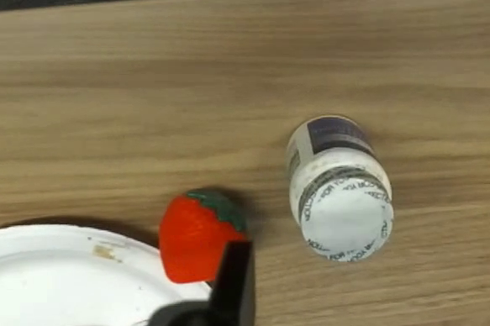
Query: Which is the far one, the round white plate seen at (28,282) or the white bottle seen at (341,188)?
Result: The round white plate.
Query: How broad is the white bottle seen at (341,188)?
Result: ~4.5 cm.
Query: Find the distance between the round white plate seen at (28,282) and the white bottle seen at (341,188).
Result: ~20.5 cm.
